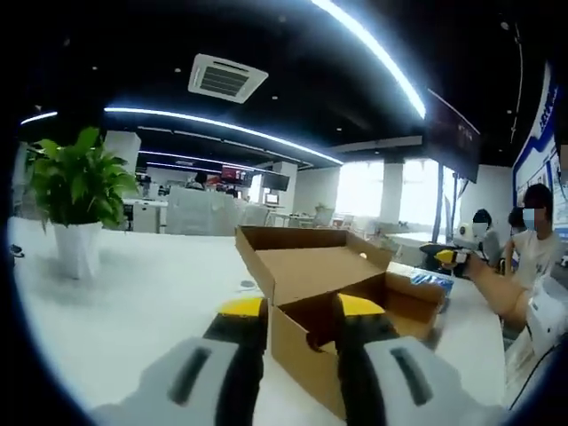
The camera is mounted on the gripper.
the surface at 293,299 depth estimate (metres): 0.22
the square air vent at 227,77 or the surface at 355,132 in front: square air vent at 227,77
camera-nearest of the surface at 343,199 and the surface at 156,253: surface at 156,253
